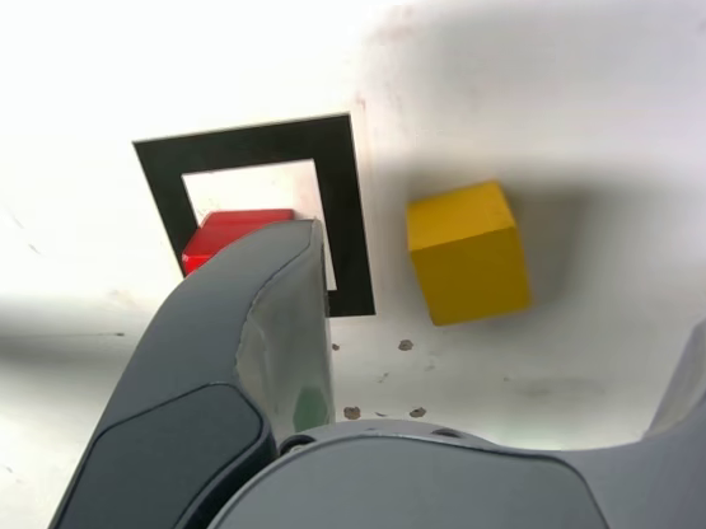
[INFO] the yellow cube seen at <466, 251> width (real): 3.9 centimeters
